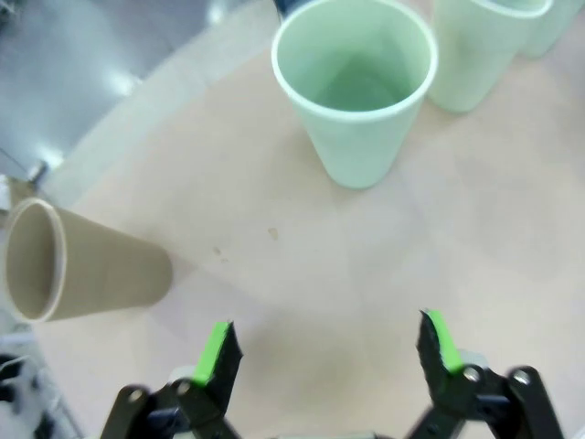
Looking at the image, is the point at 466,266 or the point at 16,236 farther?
the point at 466,266

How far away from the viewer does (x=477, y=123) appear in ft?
0.961

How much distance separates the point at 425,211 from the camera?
291mm

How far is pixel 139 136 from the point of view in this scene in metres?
1.452

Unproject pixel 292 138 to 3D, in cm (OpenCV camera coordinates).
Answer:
(-0.2, -8.8, 32.4)

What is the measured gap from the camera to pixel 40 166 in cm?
154.7

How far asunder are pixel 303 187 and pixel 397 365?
188 mm

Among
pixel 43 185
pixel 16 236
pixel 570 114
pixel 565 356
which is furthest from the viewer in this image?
pixel 43 185

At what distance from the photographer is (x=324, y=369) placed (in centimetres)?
28.5

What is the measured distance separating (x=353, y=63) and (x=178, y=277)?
0.256 metres

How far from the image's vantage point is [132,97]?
4.963ft

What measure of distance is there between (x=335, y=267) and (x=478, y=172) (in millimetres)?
169

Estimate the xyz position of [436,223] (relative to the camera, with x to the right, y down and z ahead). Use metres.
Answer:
(0.131, -0.002, 0.287)

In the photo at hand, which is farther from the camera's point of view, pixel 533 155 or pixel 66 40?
pixel 66 40

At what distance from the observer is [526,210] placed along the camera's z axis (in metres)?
0.271

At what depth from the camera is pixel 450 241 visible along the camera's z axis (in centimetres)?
28.3

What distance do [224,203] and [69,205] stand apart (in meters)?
1.599

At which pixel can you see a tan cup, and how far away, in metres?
(83, 265), 0.189 metres
